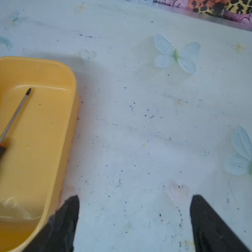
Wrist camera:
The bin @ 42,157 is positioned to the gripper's left.
